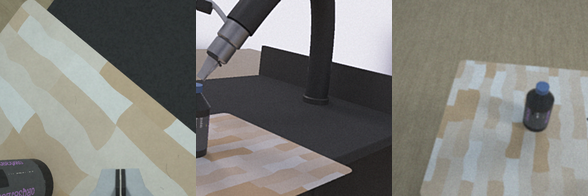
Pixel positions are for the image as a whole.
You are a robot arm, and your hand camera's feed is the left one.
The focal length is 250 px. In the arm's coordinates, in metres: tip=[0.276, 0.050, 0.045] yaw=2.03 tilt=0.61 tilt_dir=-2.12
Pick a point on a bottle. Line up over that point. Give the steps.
Bottle: at (3, 189)
Where the gripper would land if it went straight down: (158, 168)
Offset right in the picture ≈ -0.129 m
Offset up in the picture ≈ -0.015 m
Picture right, in the arm's axes = (cos(yaw), sin(yaw)) = (cos(2.03), sin(2.03)) = (-0.443, 0.896)
Picture up, in the arm's axes = (-sin(yaw), cos(yaw)) = (-0.896, -0.443)
Move = offset right * picture right + offset up * picture up = -0.129 * (-0.443, 0.896) + (-0.015) * (-0.896, -0.443) = (0.071, -0.109) m
Goal = tip + move = (0.276, 0.050) + (0.071, -0.109) = (0.347, -0.059) m
Distance to move = sqrt(0.071^2 + (-0.109)^2) = 0.130 m
Lined up before moving (within 0.02 m)? 0.130 >= 0.02, so no
